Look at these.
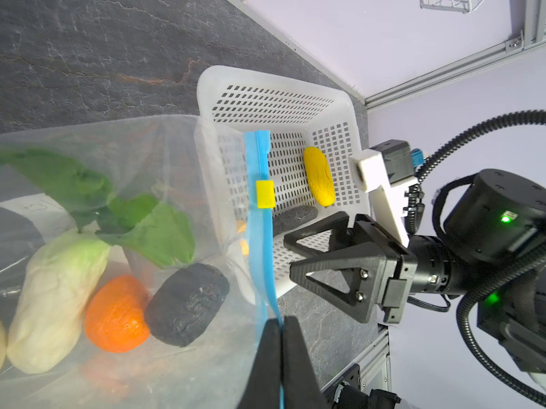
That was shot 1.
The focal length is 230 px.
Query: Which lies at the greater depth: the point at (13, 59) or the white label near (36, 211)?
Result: point at (13, 59)
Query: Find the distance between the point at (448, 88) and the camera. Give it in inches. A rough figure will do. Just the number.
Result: 26
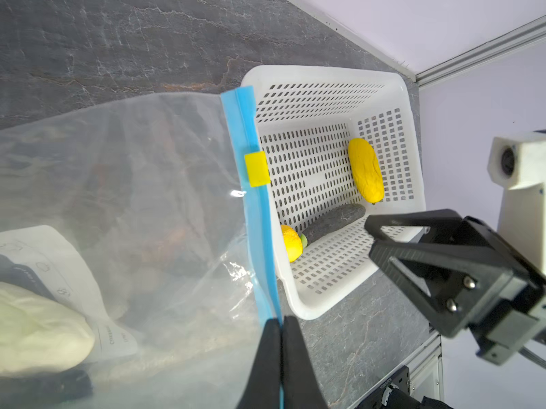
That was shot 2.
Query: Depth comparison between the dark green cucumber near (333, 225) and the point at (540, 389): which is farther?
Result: point at (540, 389)
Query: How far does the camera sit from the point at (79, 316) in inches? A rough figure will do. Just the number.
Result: 8
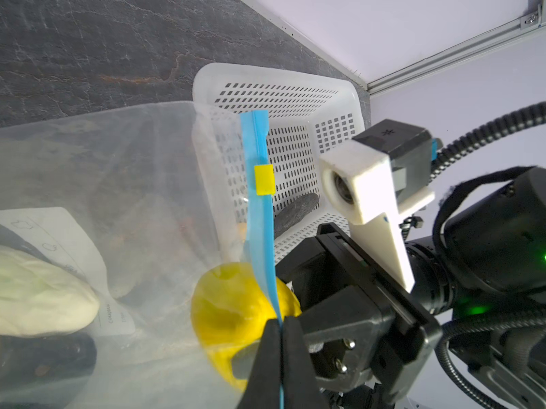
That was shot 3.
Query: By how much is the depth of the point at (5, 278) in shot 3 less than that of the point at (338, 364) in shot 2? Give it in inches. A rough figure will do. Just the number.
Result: 10
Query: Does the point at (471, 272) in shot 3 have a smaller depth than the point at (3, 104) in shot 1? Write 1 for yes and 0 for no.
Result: 1
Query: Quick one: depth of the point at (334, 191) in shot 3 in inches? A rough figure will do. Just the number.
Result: 5
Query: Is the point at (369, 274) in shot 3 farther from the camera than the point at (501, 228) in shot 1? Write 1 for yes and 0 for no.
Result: 0
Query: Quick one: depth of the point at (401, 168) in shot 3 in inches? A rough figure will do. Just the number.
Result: 4
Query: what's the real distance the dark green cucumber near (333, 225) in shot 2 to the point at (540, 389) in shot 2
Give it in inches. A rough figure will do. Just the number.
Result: 27
